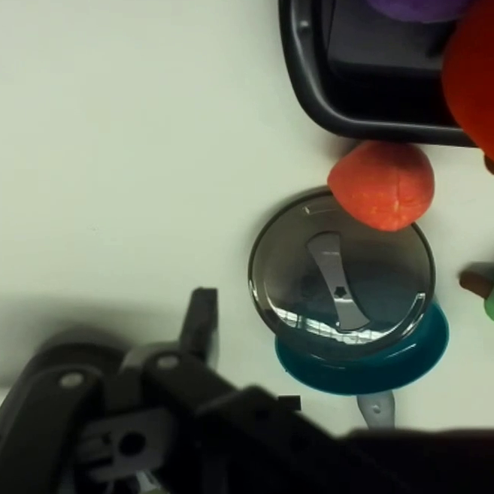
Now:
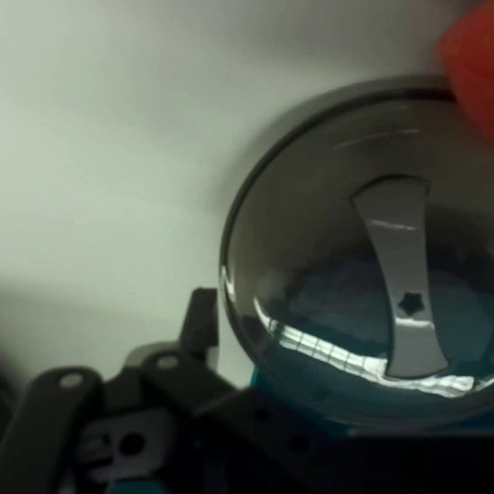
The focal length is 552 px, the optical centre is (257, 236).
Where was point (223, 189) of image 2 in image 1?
[247, 245]
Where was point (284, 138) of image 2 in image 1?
[272, 218]
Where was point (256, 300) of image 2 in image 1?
[269, 299]
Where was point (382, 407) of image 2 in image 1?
[340, 346]
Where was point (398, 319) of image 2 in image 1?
[335, 299]
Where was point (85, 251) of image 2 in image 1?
[181, 284]
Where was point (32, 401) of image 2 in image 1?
on the gripper
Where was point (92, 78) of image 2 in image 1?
[179, 204]
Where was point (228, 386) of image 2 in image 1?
on the gripper
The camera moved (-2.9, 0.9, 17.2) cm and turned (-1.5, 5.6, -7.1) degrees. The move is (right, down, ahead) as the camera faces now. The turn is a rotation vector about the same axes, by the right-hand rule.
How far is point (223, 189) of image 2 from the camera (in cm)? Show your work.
Match in image 1: (247, 245)
Lens distortion: small
Without the rotation = (247, 245) rotated by (1.5, -5.6, 7.1) degrees = (193, 226)
Parallax in y = 226 - 189 = 37 px
Pixels from centre = 226 - 236 = -10 px
Depth = (focal length × move down - pixels from centre × move ahead) / parallax = (552 × 0.9 - (-10) × 17.2) / 37 = (496.8 - (-172)) / 37 = 668.8 / 37 = 18.1 cm
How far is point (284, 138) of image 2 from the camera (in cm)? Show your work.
Match in image 1: (272, 218)
Lens distortion: small
Without the rotation = (272, 218) rotated by (1.5, -5.6, 7.1) degrees = (221, 202)
Parallax in y = 202 - 138 = 64 px
Pixels from centre = 202 - 236 = -34 px
Depth = (focal length × move down - pixels from centre × move ahead) / parallax = (552 × 0.9 - (-34) × 17.2) / 64 = (496.8 - (-584.8)) / 64 = 1081.6 / 64 = 16.9 cm
